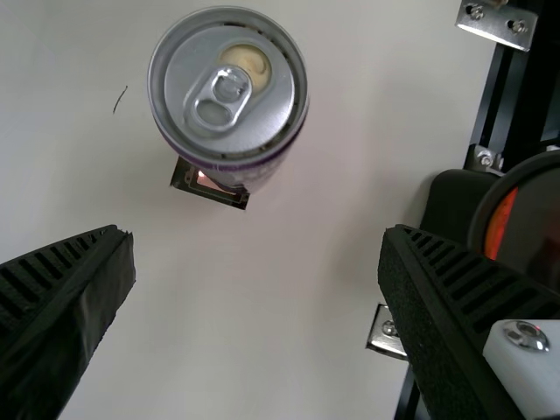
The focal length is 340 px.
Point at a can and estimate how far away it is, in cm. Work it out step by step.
Location: (228, 94)
Edge pixels: (162, 38), (294, 140)
Apparent span = sqrt((294 - 162)^2 + (140 - 38)^2) = 167 px
Real span: about 5.6 cm
Distance from the camera = focal length * real span / apparent span = 340 * 5.6 / 167 = 11.4 cm
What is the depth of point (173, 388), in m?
0.260
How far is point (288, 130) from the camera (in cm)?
12.0
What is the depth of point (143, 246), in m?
0.259
